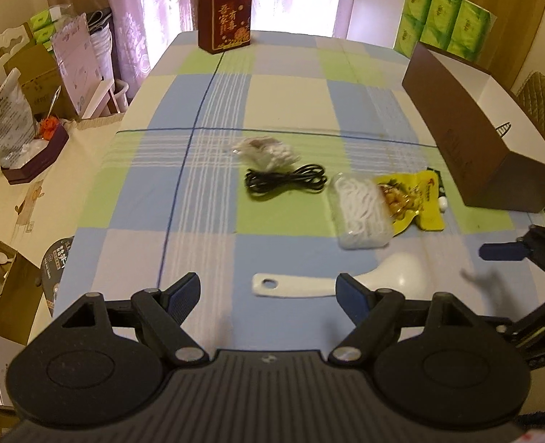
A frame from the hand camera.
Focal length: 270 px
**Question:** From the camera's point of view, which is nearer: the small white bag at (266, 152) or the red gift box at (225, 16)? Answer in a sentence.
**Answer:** The nearer to the camera, of the small white bag at (266, 152) and the red gift box at (225, 16), is the small white bag.

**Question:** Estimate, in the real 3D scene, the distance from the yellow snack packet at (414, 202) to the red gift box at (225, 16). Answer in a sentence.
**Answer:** The estimated distance from the red gift box at (225, 16) to the yellow snack packet at (414, 202) is 19.6 inches.

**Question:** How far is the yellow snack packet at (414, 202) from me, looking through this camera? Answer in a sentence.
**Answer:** The z-distance from the camera to the yellow snack packet at (414, 202) is 11.5 inches.

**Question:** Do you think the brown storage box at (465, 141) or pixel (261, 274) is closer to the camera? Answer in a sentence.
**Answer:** The brown storage box at (465, 141) and pixel (261, 274) differ in depth, and the closer of them is pixel (261, 274).

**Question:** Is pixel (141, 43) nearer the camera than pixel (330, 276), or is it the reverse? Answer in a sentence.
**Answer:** Comparing pixel (141, 43) with pixel (330, 276), the nearer to the camera is pixel (330, 276).

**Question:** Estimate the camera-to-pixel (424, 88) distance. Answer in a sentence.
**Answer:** Seen from the camera, pixel (424, 88) lies at a depth of 16.2 inches.

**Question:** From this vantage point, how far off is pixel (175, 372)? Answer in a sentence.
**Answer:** Pixel (175, 372) lies at roughly 2.1 inches from the camera.

